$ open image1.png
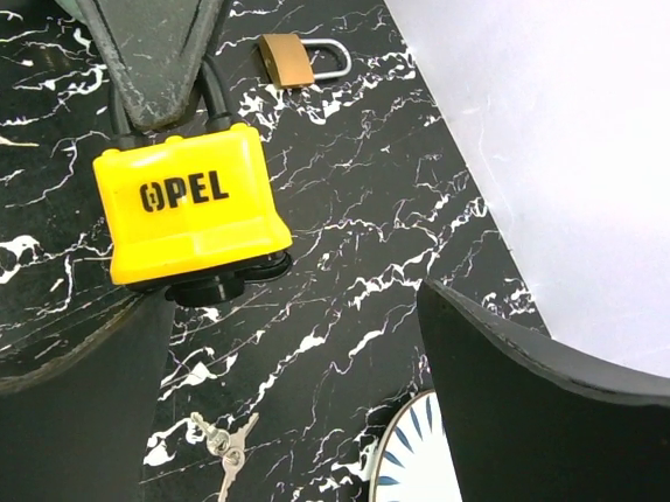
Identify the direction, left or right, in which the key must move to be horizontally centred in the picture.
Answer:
Right.
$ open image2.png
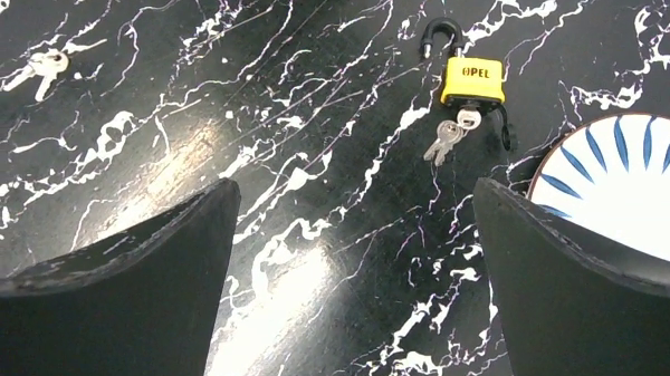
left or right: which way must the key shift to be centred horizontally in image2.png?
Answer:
Left.
